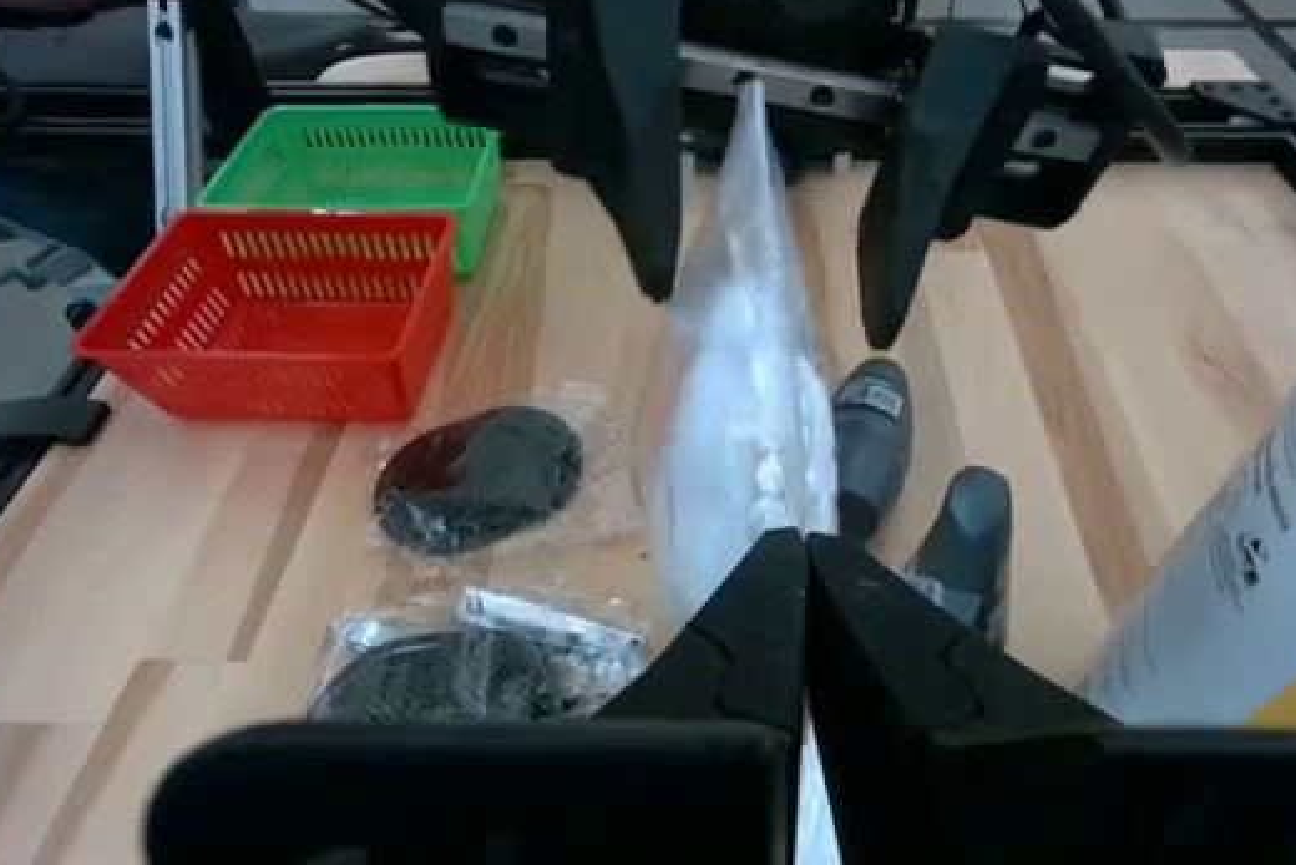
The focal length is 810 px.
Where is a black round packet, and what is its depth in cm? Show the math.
Position in the image: (479, 479)
Edge pixels: (376, 516), (581, 445)
Span in the image = √((581 - 376)² + (516 - 445)²) = 217 px
True span ≈ 9.9 cm
Distance = focal length × true span / span in the image = 810 × 9.9 / 217 = 37.0 cm
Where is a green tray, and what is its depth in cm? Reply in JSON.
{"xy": [322, 155], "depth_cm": 51.8}
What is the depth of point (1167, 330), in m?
0.459
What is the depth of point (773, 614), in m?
0.078
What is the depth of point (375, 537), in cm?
36.4
